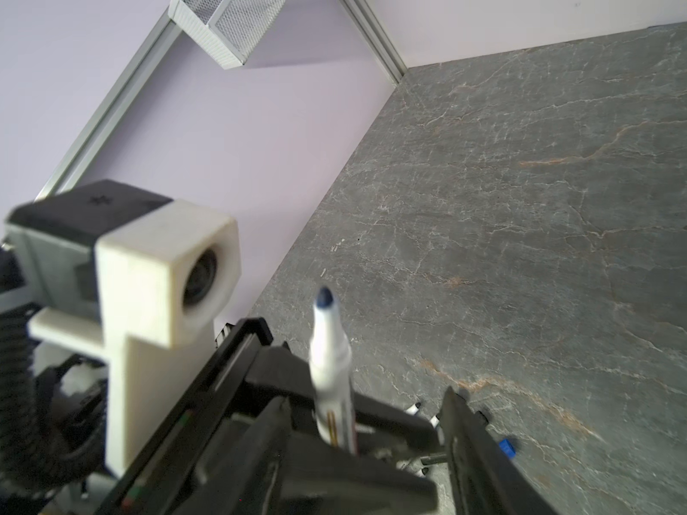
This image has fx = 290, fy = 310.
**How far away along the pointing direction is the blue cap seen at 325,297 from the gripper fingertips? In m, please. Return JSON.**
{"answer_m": 0.007}

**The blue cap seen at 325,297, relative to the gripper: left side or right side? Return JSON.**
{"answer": "left"}

